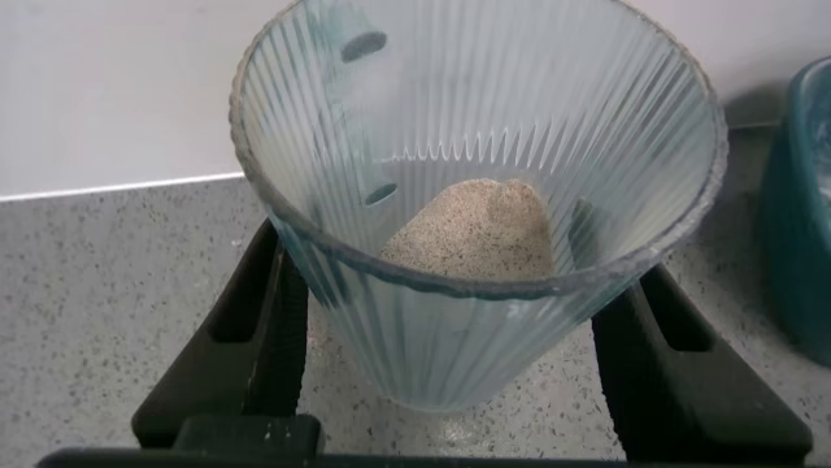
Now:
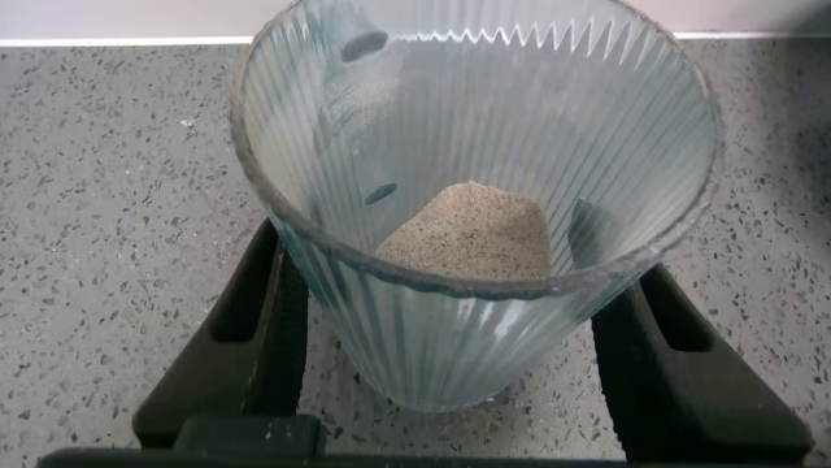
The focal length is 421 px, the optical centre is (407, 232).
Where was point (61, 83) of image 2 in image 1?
[143, 218]
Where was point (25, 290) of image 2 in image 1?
[135, 380]
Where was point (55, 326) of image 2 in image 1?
hidden
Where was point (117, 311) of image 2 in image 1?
hidden
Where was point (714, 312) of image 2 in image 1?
hidden
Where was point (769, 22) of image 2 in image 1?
hidden
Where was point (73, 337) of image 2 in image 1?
hidden
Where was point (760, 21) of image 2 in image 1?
hidden
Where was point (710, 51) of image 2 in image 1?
hidden
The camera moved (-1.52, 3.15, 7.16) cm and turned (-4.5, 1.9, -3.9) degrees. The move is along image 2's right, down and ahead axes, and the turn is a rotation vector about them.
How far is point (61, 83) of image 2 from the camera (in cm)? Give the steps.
Same point in image 1: (143, 218)
Lens distortion: small
Corrected for the turn = (143, 218) rotated by (4.5, -1.9, 3.9) degrees = (124, 165)
Parallax in y = 165 − 83 = 82 px
Pixels from centre = 165 − 232 = -67 px
Depth = (focal length × move down − pixels from centre × move ahead) / parallax = (421 × 3.15 − (-67) × 7.16) / 82 = (1326.15 − (-479.72)) / 82 = 1805.87 / 82 = 22.0 cm
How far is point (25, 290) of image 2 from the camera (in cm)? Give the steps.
Same point in image 1: (135, 380)
Lens distortion: small
Corrected for the turn = (135, 380) rotated by (4.5, -1.9, 3.9) degrees = (113, 328)
Parallax in x = 113 − 25 = 88 px
Pixels from centre = 113 − 407 = -294 px
Depth = (focal length × move right − pixels from centre × move ahead) / parallax = (421 × (-1.52) − (-294) × 7.16) / 88 = (-639.92 − (-2105.04)) / 88 = 1465.12 / 88 = 16.6 cm
